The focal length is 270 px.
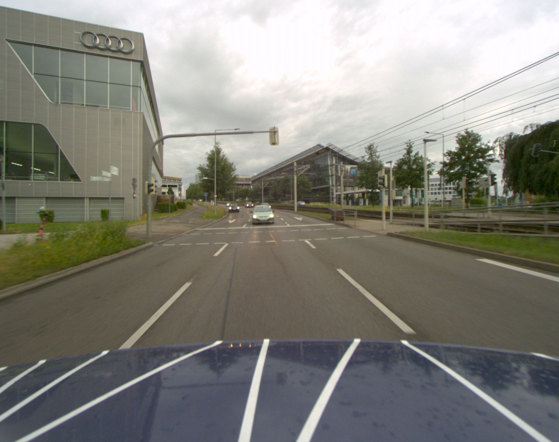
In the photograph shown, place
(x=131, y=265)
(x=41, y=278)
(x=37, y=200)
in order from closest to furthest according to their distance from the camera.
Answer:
(x=41, y=278), (x=131, y=265), (x=37, y=200)

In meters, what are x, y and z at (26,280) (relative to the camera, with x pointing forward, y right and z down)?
(5.68, -5.54, 1.28)

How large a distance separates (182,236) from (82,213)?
24178 millimetres

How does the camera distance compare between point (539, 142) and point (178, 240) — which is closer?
point (178, 240)

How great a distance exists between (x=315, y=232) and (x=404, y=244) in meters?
5.62

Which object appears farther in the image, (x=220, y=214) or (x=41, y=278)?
(x=220, y=214)

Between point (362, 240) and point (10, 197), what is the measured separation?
124 feet

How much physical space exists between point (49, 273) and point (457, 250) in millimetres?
10689

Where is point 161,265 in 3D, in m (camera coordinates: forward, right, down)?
(7.81, -3.49, 1.29)

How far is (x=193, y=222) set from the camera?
24051mm

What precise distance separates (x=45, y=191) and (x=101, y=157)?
700 centimetres

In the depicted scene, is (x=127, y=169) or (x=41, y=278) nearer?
(x=41, y=278)

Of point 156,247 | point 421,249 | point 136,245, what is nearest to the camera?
point 421,249

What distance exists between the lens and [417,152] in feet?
146

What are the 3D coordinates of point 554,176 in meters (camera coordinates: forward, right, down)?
(27.21, 26.62, -4.37)

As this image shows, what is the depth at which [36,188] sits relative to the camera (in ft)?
93.7

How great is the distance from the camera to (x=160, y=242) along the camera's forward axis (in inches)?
491

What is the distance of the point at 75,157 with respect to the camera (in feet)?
97.6

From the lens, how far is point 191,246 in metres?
11.4

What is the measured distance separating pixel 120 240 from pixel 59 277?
329cm

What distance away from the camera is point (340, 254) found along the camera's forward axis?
28.3 ft

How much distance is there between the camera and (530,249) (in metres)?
7.49

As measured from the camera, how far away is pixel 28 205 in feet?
93.7
